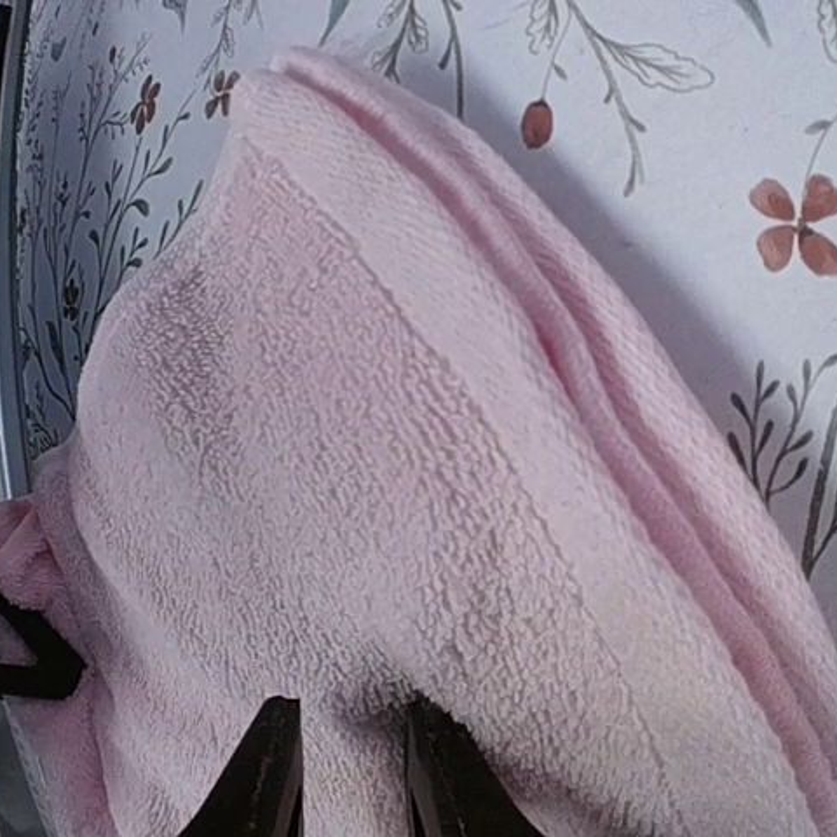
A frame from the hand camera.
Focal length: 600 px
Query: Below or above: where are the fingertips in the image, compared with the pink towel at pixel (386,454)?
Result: The fingertips appear below the pink towel at pixel (386,454) in the image.
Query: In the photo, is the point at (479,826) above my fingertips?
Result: No.
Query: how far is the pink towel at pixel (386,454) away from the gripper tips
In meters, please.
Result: About 0.047 meters from the pink towel at pixel (386,454).
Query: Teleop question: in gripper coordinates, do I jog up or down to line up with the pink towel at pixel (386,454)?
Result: To aim directly at the pink towel at pixel (386,454), the end effector must shift, in its own frame, up.
